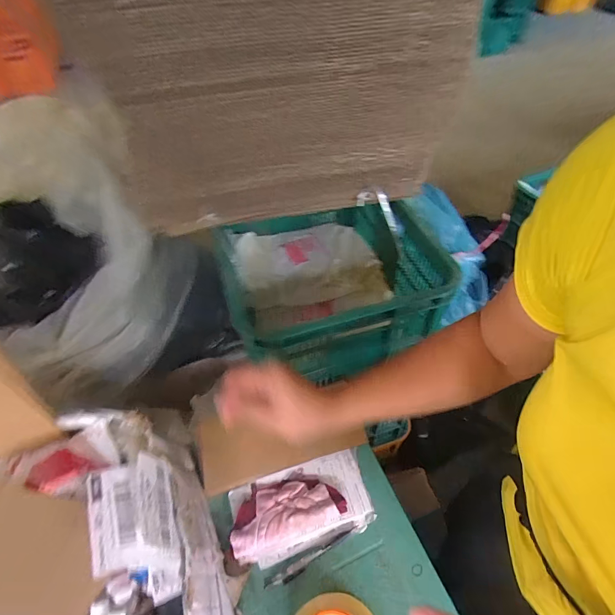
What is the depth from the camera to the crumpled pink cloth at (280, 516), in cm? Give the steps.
Opposite edges: (230, 545), (344, 498)
Physical size parallel to the image plane ≈ 18.0 cm
Size in the image = √((344 − 230)² + (545 − 498)²) = 123 px
Focal length ≈ 360 px
Depth = focal length × physical size ÷ size in the image = 360 × 18.0 ÷ 123 = 52.7 cm
